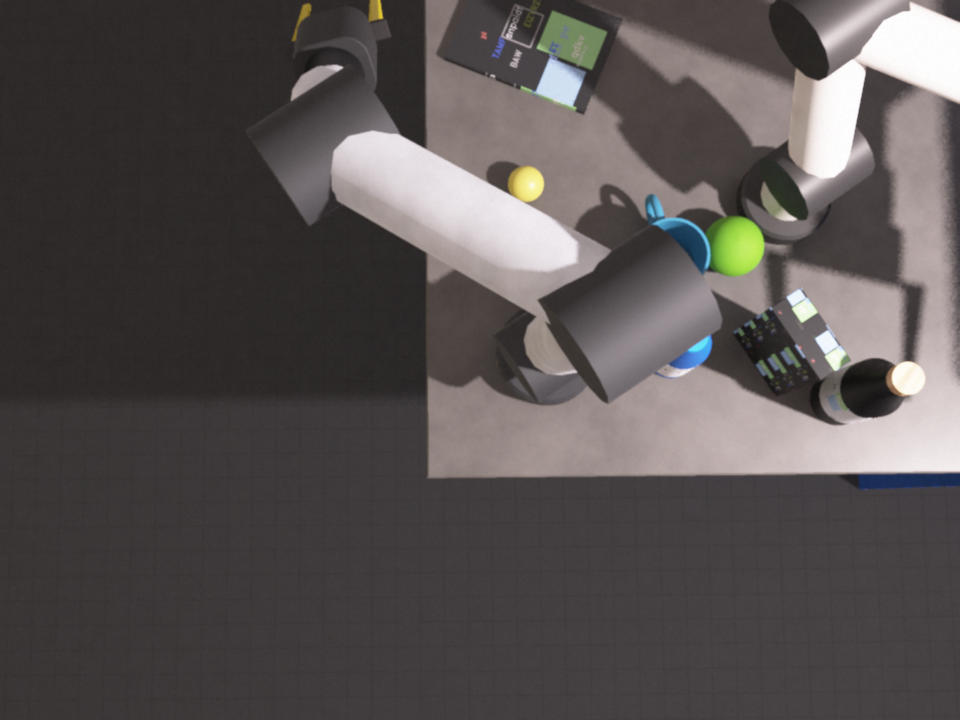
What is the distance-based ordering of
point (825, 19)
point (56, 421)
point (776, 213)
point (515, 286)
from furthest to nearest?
point (56, 421) → point (776, 213) → point (825, 19) → point (515, 286)

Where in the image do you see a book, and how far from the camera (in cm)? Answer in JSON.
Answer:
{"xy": [536, 46], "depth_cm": 141.7}

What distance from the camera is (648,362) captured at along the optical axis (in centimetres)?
81.5

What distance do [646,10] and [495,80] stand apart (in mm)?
194

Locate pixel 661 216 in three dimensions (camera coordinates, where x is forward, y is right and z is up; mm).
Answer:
(1336, 195, 155)

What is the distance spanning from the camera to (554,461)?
1.374 m

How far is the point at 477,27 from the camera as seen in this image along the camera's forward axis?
1.420 meters

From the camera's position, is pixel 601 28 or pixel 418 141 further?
pixel 418 141

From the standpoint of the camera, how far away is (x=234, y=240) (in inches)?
92.93

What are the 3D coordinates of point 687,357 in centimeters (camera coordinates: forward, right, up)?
(126.3, 21.1, 0.3)

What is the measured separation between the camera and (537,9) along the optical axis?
142.2 cm

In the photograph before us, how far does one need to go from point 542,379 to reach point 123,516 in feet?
4.285

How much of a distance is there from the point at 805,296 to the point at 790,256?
0.199 meters

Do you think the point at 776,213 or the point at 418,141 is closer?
the point at 776,213

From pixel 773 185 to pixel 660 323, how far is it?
0.527 m

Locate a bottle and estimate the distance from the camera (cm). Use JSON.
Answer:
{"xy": [864, 391], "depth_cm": 122.1}

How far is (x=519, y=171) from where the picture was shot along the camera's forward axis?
4.514ft

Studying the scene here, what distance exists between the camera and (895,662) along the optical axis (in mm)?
2275

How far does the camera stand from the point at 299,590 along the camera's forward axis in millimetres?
2286
